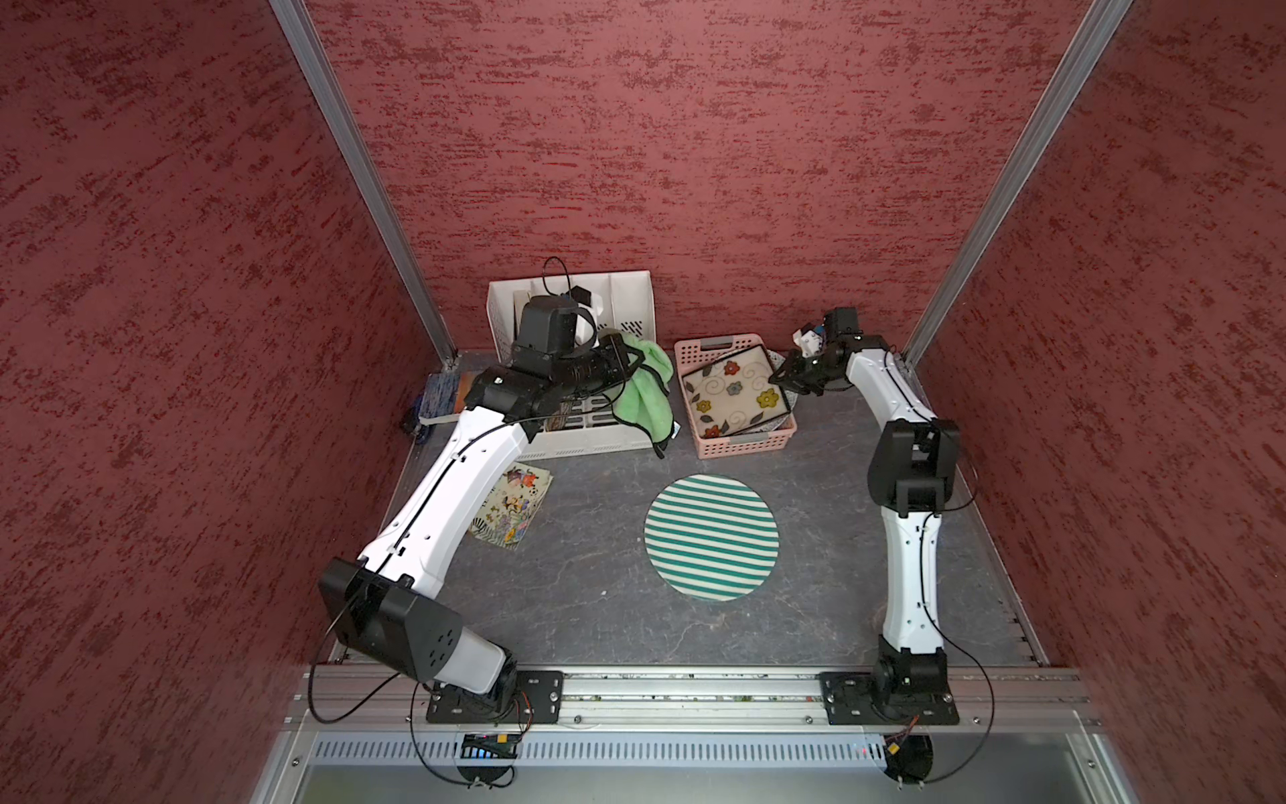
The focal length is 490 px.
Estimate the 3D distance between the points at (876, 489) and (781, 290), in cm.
57.8
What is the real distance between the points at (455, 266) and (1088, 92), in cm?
118.6
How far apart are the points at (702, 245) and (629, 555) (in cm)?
64.3
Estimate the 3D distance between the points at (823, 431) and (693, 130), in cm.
66.7
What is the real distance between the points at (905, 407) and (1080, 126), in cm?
56.2
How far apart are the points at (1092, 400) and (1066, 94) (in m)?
0.499
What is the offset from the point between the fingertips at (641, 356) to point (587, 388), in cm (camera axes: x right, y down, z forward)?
-6.9, 5.1, -10.2
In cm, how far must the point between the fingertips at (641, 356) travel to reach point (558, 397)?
20.9
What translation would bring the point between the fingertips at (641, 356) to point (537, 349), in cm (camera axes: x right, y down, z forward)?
-11.2, 0.8, -19.3
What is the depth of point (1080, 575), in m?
0.776
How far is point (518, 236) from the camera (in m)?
1.013
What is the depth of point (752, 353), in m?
1.122
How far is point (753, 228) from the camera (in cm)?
99.2
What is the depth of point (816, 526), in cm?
94.6
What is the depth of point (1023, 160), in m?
0.866
